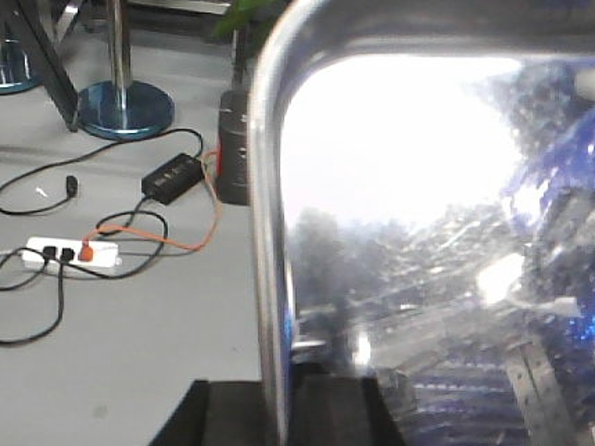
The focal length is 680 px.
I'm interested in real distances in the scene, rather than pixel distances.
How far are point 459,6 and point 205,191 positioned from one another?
1.693 m

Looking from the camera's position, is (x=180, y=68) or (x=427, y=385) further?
(x=180, y=68)

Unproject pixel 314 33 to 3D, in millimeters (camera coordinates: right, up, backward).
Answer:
(4, 41, -150)

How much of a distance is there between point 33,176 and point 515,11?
1.775 m

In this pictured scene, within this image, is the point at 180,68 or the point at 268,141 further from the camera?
the point at 180,68

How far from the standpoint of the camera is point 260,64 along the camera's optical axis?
138 mm

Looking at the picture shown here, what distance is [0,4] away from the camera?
1.403 metres

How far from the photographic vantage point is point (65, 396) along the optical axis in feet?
4.301

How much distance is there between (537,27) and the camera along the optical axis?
6.84 inches

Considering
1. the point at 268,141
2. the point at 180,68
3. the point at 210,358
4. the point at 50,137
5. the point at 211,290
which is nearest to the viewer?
the point at 268,141

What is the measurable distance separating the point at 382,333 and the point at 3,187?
1737 millimetres

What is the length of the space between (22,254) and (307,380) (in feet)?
5.116

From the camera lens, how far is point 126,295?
4.985 ft

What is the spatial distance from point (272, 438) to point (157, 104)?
2.016m

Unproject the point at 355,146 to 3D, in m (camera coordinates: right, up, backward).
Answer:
(0.015, 0.020, -0.175)

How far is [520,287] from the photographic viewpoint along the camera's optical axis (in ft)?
0.615

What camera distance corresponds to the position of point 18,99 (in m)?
2.032

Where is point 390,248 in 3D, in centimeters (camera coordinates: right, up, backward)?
(2.4, -0.7, -17.7)

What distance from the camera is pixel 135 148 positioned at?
75.60 inches

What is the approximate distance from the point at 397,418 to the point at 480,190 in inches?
2.56

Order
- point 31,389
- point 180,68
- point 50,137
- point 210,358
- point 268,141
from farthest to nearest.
point 180,68 > point 50,137 > point 210,358 > point 31,389 > point 268,141

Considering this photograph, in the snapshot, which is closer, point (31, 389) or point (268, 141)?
point (268, 141)

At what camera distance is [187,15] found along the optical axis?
252.1 centimetres
